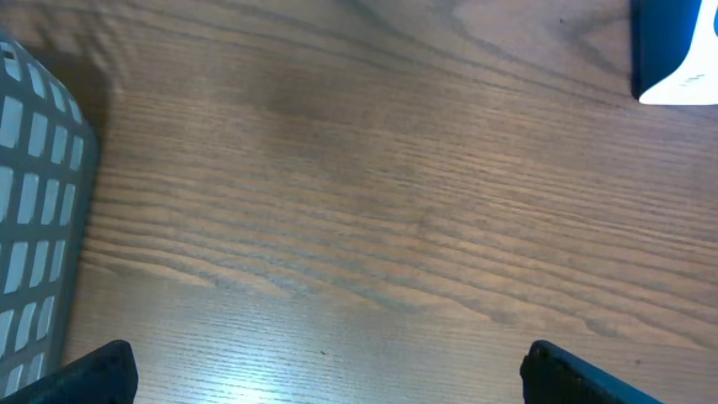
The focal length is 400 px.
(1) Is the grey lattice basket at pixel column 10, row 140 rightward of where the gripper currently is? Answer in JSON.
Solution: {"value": false}
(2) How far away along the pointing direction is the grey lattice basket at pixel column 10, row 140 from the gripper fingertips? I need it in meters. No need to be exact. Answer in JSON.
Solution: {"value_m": 0.12}
